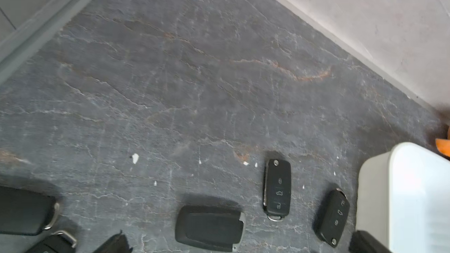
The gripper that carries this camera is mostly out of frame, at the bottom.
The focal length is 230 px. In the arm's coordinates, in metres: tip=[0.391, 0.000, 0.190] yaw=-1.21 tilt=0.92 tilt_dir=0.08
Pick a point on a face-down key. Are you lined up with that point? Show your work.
Face-down key: pixel (210, 228)
Where the gripper would land, going straight down: (185, 232)
Gap right in the picture ≈ 0.025 m
Gap up in the picture ≈ 0.003 m
Picture right, in the arm's axes = (cos(yaw), sin(yaw)) = (cos(-1.21), sin(-1.21)) = (0.353, -0.936)
Picture up, in the arm's axes = (-sin(yaw), cos(yaw)) = (0.936, 0.353)
Move = gap right * picture right + gap up * picture up = 0.025 * (0.353, -0.936) + 0.003 * (0.936, 0.353) = (0.012, -0.022) m
New position = tip + move = (0.391, 0.000) + (0.012, -0.022) = (0.403, -0.022) m
Distance to move = sqrt(0.012^2 + (-0.022)^2) = 0.025 m
Lined up (within 0.02 m)? 0.025 >= 0.02, so no
